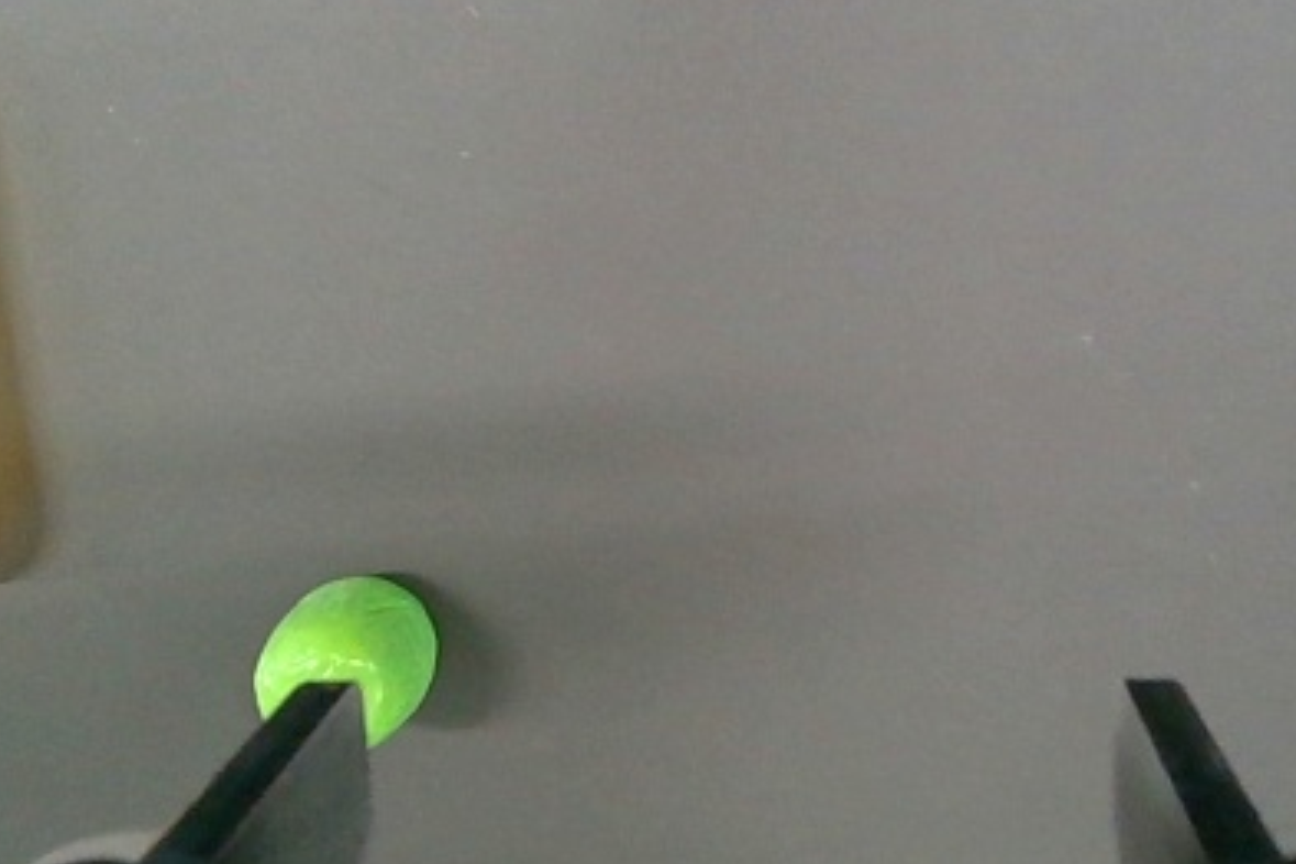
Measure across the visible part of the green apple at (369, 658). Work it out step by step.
Actual span ≈ 7.5 cm
Edge pixels: (272, 630), (433, 677)
Span in the image = √((433 − 272)² + (677 − 630)²) = 168 px
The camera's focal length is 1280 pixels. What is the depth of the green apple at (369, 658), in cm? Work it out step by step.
Distance = focal length × actual span / span in the image = 1280 × 7.5 / 168 = 57.1 cm
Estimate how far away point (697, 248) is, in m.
0.578
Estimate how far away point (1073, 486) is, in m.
0.593
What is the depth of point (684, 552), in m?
0.607
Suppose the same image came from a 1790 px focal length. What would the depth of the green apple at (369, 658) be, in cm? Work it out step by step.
Distance = focal length × actual span / span in the image = 1790 × 7.5 / 168 = 79.9 cm
